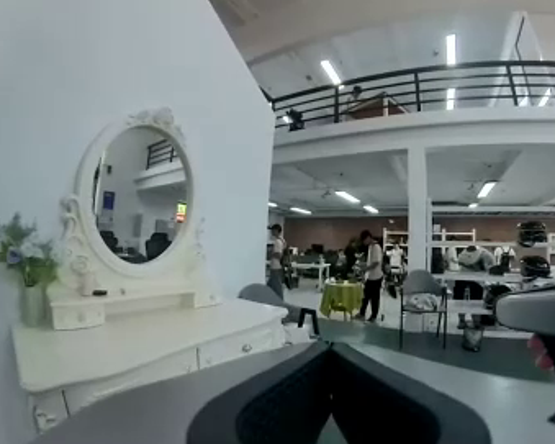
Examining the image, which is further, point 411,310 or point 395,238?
point 395,238

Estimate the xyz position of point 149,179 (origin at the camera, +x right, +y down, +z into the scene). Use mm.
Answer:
(-554, -181, 1045)

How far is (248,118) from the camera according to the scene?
5.017 feet

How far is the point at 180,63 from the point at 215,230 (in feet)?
2.772

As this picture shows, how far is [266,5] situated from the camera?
394.3 centimetres

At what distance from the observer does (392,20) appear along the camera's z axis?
118.35 inches

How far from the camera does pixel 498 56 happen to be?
3.007 metres

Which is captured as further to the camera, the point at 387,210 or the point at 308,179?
the point at 387,210

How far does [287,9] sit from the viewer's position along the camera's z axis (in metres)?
3.858

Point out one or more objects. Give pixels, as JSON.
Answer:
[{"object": "oval mirror", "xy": [141, 194]}]

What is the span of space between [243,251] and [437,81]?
136.53 inches

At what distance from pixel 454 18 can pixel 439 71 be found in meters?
1.385

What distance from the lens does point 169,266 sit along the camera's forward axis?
1.084 metres

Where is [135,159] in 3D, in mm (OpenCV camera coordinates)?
(-592, -252, 979)

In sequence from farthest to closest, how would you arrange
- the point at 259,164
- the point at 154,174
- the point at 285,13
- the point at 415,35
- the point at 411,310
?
the point at 285,13 > the point at 415,35 > the point at 411,310 > the point at 259,164 > the point at 154,174

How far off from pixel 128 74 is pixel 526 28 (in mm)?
5340

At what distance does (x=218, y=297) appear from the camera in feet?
3.814

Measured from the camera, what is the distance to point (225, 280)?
1.380m
